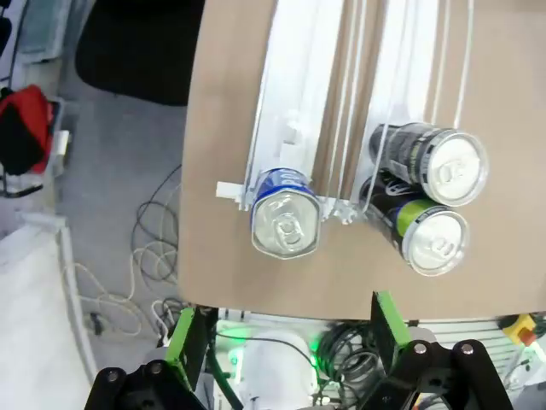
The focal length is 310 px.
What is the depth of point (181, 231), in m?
0.367
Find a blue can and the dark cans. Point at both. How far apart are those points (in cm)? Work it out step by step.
Blue can: pixel (285, 220), depth ~ 20.9 cm
Dark cans: pixel (432, 238), depth ~ 21.2 cm
Difference in the image plane ~ 11.2 cm
Depth difference = 21.2 - 20.9 = 0.3 cm
Straight-line distance = sqrt(difference in the image plane**2 + depth difference**2) = sqrt(11.2**2 + 0.3**2) = 11.2 cm
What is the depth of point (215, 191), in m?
0.352
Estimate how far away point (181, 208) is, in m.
0.358
